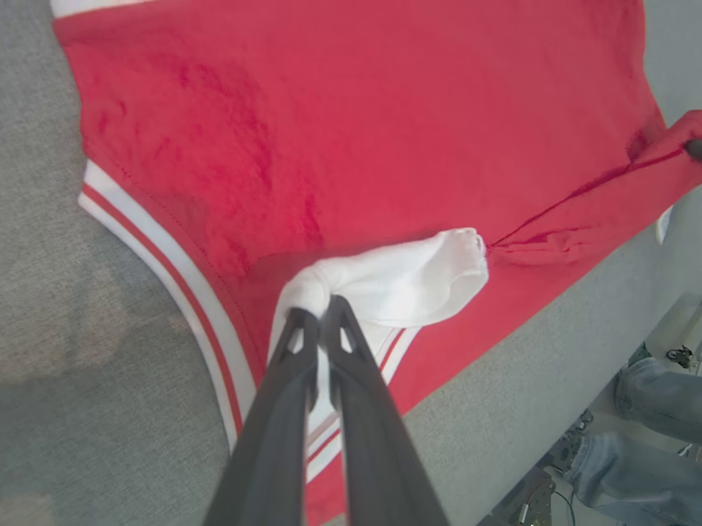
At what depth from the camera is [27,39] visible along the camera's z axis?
127 mm

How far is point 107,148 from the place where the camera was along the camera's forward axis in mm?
134

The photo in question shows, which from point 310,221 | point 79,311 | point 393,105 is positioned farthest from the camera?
point 393,105

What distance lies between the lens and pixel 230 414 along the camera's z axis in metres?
0.157

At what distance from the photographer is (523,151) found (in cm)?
23.3

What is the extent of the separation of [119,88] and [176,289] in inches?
3.24

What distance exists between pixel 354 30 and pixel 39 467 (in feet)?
0.756

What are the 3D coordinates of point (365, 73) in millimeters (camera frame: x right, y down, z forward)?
(7, -94, 181)

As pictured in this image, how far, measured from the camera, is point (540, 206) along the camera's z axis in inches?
9.39

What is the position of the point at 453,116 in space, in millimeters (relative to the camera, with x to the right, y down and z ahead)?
(57, -82, 207)

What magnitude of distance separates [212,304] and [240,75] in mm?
98

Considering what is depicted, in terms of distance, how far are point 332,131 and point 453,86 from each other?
82mm

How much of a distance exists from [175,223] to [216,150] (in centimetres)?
3.5

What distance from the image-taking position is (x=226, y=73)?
149 mm

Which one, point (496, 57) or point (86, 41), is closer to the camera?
point (86, 41)

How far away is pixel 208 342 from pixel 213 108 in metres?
0.100

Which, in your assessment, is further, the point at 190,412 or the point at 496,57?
the point at 496,57

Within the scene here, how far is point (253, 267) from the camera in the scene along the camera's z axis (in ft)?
0.512

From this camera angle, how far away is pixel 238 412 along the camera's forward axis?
15.8 centimetres

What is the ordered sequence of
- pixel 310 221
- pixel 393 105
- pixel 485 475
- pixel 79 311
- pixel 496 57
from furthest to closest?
1. pixel 485 475
2. pixel 496 57
3. pixel 393 105
4. pixel 310 221
5. pixel 79 311

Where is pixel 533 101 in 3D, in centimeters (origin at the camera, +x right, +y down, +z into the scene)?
(11.6, -10.3, 23.6)

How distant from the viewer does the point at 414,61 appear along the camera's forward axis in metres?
0.193

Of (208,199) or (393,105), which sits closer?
(208,199)
